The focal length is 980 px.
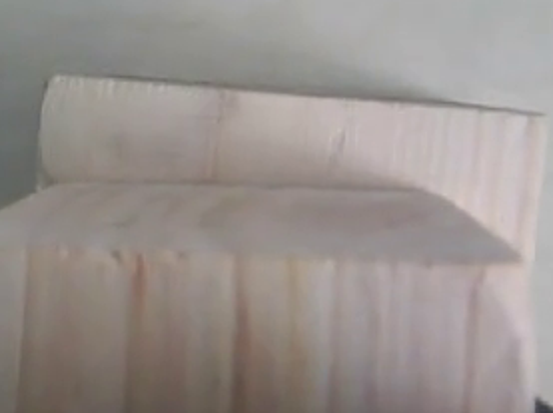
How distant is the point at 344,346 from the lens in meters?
0.096

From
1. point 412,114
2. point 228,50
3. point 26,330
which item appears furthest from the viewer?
point 228,50

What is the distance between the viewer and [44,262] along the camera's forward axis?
3.77 inches

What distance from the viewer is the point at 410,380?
97mm

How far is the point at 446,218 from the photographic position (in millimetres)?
130

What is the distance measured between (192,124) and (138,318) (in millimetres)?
65

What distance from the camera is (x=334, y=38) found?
0.232m

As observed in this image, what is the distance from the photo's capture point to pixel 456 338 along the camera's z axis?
0.317 feet

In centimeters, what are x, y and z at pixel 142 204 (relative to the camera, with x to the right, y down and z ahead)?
(-1.8, 0.0, 13.1)

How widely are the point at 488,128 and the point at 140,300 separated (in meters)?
0.079

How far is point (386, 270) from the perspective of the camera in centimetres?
9.6

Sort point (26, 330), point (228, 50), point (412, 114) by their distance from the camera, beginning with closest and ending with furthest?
point (26, 330) < point (412, 114) < point (228, 50)

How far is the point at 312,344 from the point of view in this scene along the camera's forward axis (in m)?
0.096

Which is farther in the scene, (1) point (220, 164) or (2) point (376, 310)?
(1) point (220, 164)

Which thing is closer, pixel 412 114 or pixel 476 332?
pixel 476 332

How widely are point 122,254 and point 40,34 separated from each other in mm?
151

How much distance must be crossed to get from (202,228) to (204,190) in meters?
0.037

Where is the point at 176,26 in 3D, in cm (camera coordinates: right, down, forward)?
(-2.4, -4.3, 23.2)

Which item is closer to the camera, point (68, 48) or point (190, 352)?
point (190, 352)

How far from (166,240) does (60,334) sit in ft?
0.049

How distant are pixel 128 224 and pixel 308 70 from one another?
5.01 inches

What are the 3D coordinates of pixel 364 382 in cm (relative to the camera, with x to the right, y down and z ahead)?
(0.8, 1.7, 9.7)

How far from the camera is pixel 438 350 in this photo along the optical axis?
3.81 inches
